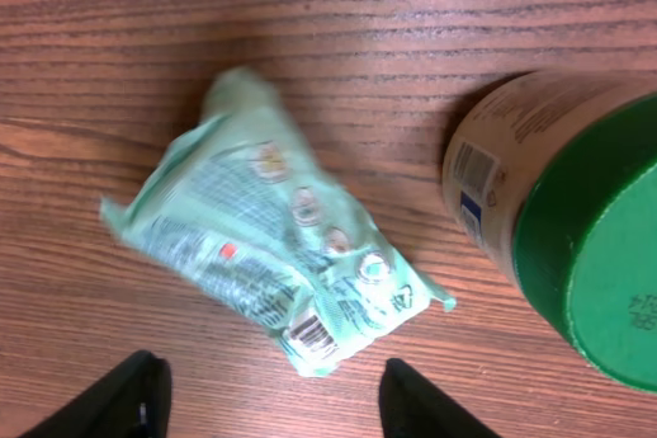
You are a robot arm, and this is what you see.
Prompt: camera-relative depth of the barcode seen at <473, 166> versus the round green plastic cap seen at <595, 249>: closer or farther?
A. closer
B. farther
Response: B

Prompt: Which sideways move, left or right, gets the gripper away from the round green plastic cap seen at <595, 249>?
A. right
B. left
Response: B

Prompt: Toward which side of the image, left or right, must the barcode move to be horizontally centred?
A. left
B. right
Response: A

Prompt: is the round green plastic cap seen at <595, 249> left or right of the packet in this picture?
A. left
B. right
Response: B

Prompt: The packet stays put while the round green plastic cap seen at <595, 249> is moved to it. Is that move closer to the camera or farther from the camera?
A. closer
B. farther
Response: B

Prompt: down or up in the image to keep the gripper away from the packet?
A. down
B. up
Response: A

